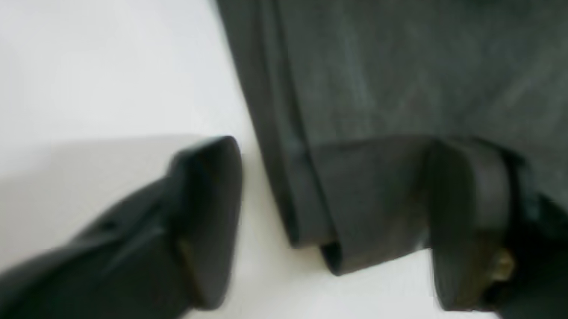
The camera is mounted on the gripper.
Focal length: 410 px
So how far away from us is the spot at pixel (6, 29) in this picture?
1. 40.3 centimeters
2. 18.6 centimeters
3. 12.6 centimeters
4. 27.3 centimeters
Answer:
3
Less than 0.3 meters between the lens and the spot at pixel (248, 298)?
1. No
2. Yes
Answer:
2
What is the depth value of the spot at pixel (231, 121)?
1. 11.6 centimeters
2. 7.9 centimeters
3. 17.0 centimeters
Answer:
1
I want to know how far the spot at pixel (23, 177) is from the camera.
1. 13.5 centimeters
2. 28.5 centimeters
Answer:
1
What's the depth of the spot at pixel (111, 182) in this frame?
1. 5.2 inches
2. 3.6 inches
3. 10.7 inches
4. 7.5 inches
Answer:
1
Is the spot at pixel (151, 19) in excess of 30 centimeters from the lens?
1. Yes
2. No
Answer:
2
